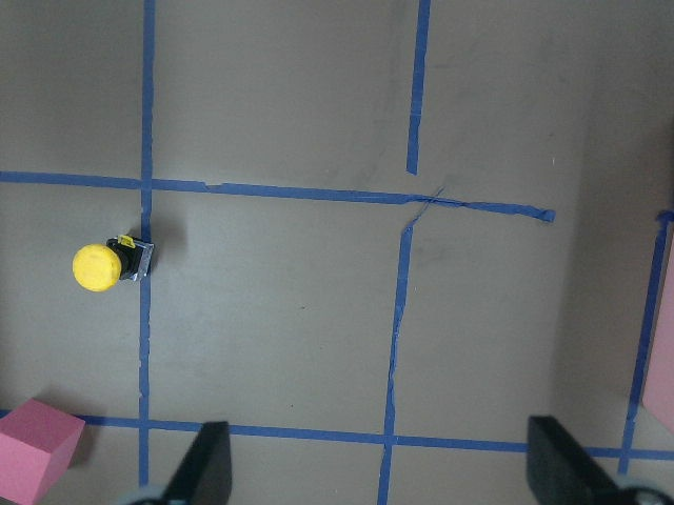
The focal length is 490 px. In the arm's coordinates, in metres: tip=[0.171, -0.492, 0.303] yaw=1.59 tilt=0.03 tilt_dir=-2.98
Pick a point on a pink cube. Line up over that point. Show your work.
Pink cube: pixel (38, 433)
Where the gripper would land: (356, 290)
Error right in the image ~ -0.292 m
Error up in the image ~ -0.120 m
Image right, in the arm's axes = (cos(yaw), sin(yaw)) = (cos(1.59), sin(1.59)) = (-0.019, 1.000)
Image up, in the arm's axes = (-sin(yaw), cos(yaw)) = (-1.000, -0.019)
Move = error right * image right + error up * image up = -0.292 * (-0.019, 1.000) + (-0.120) * (-1.000, -0.019) = (0.126, -0.290) m
New position = tip + move = (0.171, -0.492) + (0.126, -0.290) = (0.297, -0.782) m
Length of the move = sqrt(0.126**2 + (-0.290)**2) = 0.316 m
Lined up to begin with (within 0.02 m)? 0.316 >= 0.02, so no
